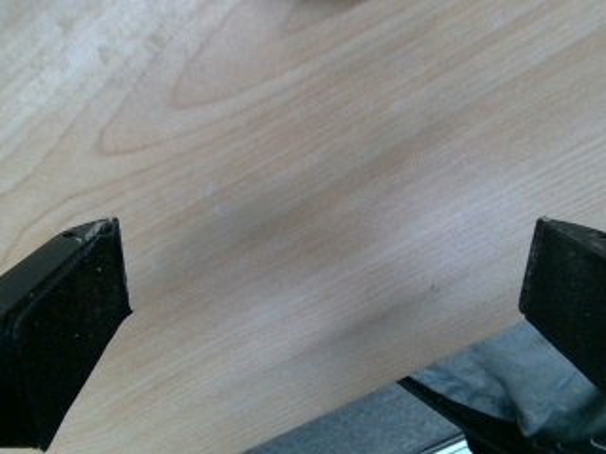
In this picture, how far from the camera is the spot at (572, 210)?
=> 14.0 cm, roughly.
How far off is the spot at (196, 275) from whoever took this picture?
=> Roughly 14.2 cm from the viewpoint.
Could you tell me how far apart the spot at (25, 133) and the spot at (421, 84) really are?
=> Just about 12.3 cm.
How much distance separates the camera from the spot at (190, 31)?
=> The depth is 11.7 cm.
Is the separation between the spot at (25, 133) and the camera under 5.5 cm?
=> No.
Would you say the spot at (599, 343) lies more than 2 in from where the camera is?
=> Yes.
